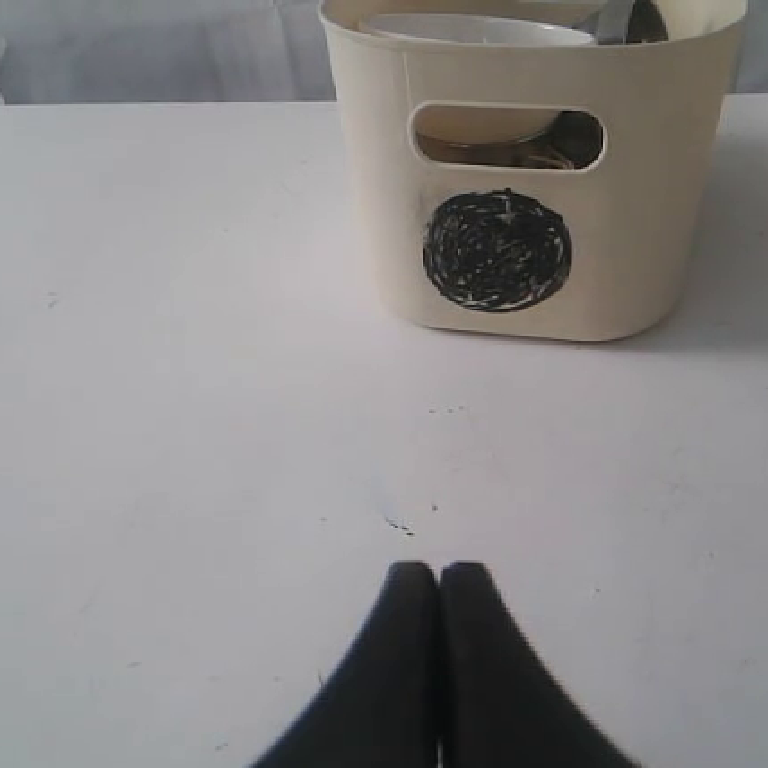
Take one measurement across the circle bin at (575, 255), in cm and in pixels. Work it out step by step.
Physical size: about 15.1 cm
Edges: (352, 170), (706, 170)
Size in pixels = 706 - 352 = 354 px
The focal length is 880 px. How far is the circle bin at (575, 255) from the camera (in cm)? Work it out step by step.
Depth = focal length * physical size / size in pixels = 880 * 15.1 / 354 = 37.5 cm
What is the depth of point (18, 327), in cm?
45.6
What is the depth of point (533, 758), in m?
0.07
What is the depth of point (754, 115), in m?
0.63
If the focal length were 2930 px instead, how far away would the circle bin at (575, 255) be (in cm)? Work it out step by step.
Depth = focal length * physical size / size in pixels = 2930 * 15.1 / 354 = 125.0 cm
